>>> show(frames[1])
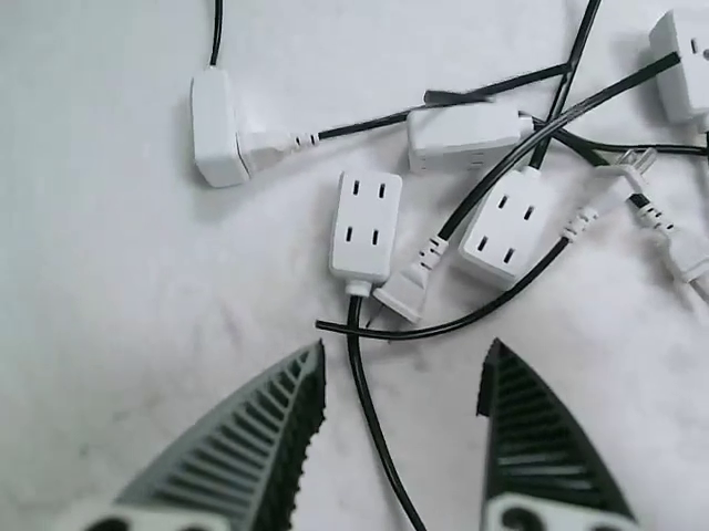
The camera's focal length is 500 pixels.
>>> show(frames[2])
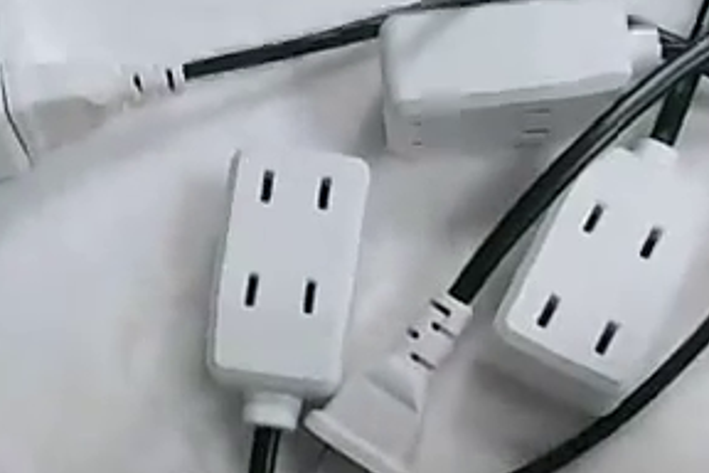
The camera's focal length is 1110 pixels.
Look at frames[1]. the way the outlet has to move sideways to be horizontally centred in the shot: left.
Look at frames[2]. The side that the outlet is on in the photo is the right.
